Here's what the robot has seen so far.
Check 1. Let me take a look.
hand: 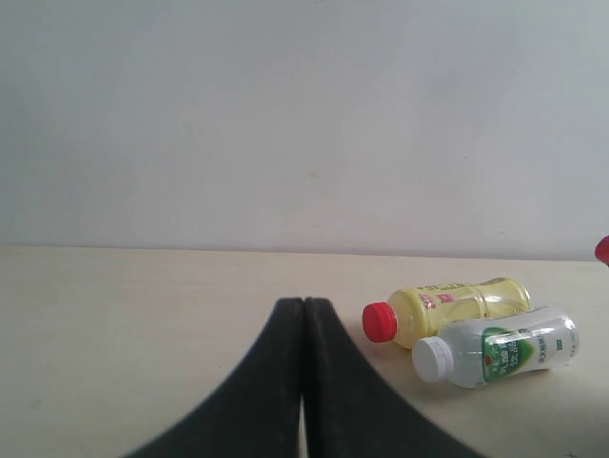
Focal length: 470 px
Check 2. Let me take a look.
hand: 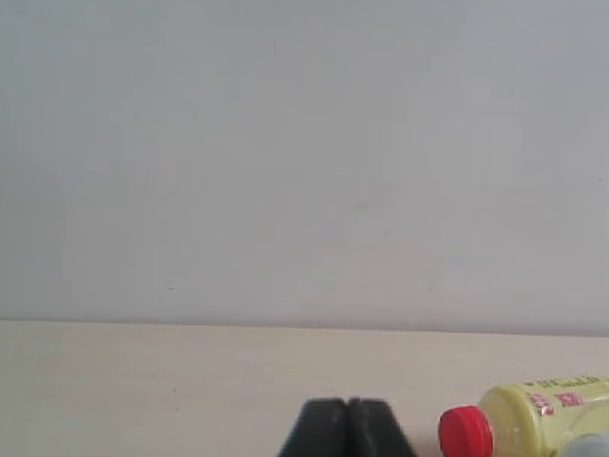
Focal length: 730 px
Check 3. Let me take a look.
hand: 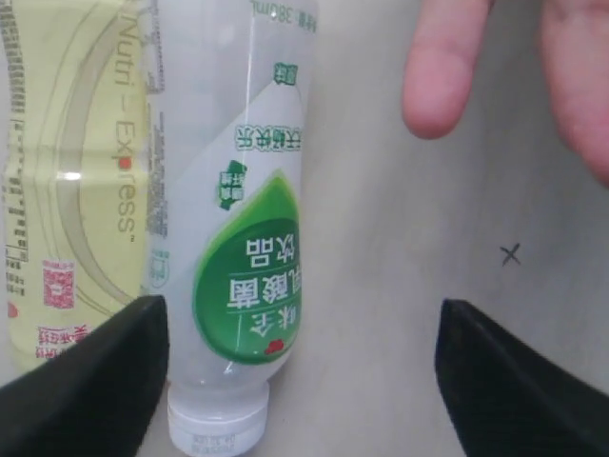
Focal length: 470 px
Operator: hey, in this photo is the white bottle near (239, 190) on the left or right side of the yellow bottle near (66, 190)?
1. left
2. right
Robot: 2.
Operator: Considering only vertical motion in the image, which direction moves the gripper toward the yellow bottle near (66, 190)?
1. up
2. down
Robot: 1.
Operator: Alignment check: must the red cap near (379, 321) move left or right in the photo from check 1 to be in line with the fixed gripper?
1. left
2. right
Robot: 1.
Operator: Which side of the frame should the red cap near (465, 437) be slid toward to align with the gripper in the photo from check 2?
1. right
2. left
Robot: 2.
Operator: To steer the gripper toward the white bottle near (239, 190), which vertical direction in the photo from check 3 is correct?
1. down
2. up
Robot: 2.
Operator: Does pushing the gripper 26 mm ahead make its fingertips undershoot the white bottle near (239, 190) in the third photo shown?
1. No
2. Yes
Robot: 2.
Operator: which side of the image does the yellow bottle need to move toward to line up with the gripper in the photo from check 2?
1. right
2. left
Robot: 2.
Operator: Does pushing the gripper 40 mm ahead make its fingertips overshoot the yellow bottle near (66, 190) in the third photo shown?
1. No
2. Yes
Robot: 1.
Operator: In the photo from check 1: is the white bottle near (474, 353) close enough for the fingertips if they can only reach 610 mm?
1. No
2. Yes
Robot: 2.
